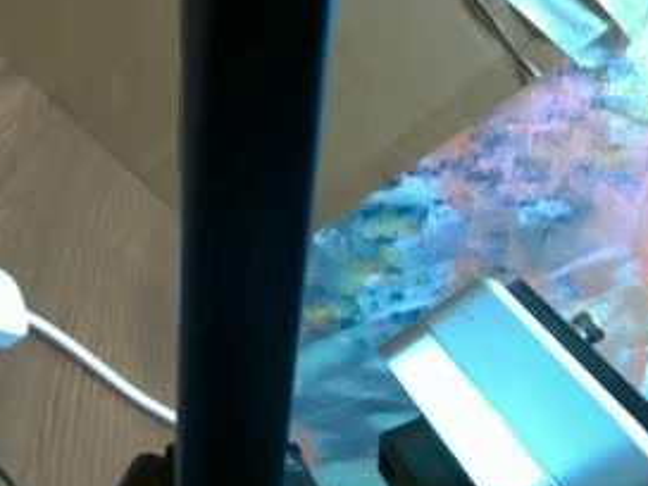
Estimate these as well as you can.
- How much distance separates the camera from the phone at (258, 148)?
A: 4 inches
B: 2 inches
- B
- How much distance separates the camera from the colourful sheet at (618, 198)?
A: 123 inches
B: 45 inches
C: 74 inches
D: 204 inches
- B
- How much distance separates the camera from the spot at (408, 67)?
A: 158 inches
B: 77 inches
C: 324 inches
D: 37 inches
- D
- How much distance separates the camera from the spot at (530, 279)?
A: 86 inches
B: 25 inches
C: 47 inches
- C
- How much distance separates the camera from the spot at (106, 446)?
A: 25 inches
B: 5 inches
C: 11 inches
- A
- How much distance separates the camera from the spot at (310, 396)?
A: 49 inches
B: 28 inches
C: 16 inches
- A
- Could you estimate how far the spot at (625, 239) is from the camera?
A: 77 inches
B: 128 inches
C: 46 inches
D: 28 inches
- C
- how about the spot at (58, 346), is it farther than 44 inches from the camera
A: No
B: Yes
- A
